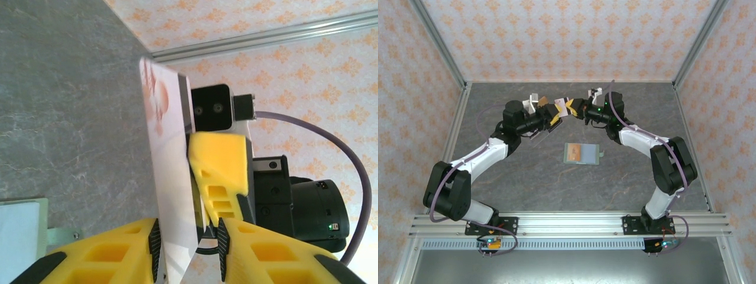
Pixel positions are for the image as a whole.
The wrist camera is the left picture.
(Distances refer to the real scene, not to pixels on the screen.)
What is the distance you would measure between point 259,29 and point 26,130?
0.678 meters

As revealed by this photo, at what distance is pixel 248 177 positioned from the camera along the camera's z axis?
4.93 inches

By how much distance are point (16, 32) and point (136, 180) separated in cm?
38.0

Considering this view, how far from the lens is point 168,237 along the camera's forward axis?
88 millimetres

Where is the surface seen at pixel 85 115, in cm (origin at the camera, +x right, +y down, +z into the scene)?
(-17.8, -4.9, 40.9)

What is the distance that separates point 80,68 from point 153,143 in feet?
1.282

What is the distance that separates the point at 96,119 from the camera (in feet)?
1.447

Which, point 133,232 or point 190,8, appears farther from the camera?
point 190,8

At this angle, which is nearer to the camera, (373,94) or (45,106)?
(45,106)

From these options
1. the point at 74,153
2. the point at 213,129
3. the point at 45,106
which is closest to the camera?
the point at 213,129

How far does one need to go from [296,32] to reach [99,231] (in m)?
0.741

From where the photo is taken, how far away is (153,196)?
2.208 ft

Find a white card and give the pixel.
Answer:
[168, 148]

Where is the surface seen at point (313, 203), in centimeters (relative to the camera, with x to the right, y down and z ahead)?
(11.7, 5.6, 21.2)

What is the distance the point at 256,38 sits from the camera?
0.717m

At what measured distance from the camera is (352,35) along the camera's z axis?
26.49 inches

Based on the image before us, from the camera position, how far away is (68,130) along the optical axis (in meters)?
0.368

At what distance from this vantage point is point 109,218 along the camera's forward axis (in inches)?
17.86
